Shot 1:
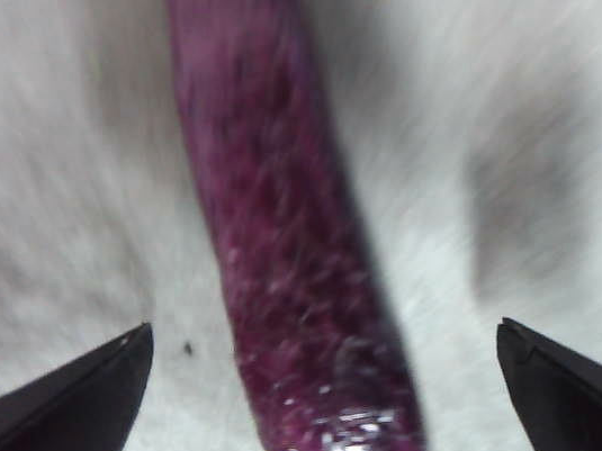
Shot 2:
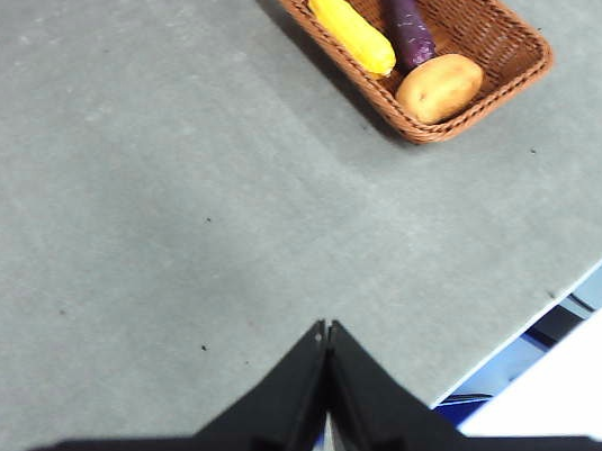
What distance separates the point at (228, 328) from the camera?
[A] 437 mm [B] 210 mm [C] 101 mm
[A]

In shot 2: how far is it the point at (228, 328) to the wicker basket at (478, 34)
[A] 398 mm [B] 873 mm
[A]

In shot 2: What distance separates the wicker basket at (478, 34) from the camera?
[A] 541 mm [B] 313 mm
[A]

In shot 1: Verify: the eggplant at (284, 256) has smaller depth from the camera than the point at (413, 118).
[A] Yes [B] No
[A]

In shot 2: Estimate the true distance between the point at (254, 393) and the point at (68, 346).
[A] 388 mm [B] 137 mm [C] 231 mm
[A]

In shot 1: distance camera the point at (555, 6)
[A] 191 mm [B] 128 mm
[B]

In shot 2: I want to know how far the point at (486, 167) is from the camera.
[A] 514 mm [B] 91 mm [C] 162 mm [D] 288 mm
[A]

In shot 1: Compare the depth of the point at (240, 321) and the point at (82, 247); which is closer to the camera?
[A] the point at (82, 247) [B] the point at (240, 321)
[B]

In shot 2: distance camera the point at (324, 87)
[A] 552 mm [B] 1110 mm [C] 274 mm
[A]

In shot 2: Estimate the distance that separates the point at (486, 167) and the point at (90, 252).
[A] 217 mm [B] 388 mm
[B]

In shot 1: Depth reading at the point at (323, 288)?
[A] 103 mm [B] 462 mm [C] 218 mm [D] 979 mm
[A]

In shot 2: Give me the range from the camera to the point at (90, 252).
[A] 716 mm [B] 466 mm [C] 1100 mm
[B]

